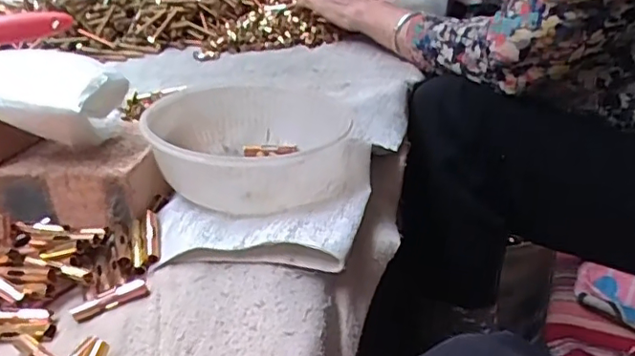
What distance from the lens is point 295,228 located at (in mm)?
377

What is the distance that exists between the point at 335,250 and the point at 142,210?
0.513ft

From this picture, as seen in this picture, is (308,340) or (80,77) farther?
(80,77)

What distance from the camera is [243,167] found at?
0.377 meters

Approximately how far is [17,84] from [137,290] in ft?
0.552

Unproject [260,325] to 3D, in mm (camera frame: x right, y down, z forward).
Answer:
(-34, 90, 343)

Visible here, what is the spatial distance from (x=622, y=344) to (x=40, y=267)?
2.294ft

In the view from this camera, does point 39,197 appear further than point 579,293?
No

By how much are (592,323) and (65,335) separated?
0.671 m

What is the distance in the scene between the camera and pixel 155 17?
87.6 centimetres

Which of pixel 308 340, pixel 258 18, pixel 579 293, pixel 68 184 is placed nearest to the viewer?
pixel 308 340

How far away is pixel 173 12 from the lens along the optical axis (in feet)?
2.904

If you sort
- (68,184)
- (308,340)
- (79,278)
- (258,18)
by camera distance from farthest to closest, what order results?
(258,18) → (68,184) → (79,278) → (308,340)

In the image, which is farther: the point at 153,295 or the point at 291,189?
the point at 291,189

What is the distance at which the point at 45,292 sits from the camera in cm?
36.9

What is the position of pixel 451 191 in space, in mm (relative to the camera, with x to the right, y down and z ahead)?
(156, 16, 654)

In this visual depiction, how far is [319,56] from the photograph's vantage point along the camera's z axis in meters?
0.796

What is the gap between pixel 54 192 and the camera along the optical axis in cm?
42.0

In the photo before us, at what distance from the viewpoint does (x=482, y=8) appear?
1.020 metres

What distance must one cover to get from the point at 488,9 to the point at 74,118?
822mm

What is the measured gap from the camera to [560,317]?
786 millimetres

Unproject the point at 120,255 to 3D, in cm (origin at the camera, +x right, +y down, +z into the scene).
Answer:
(-13.5, 5.3, 39.1)

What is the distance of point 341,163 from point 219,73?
363 mm
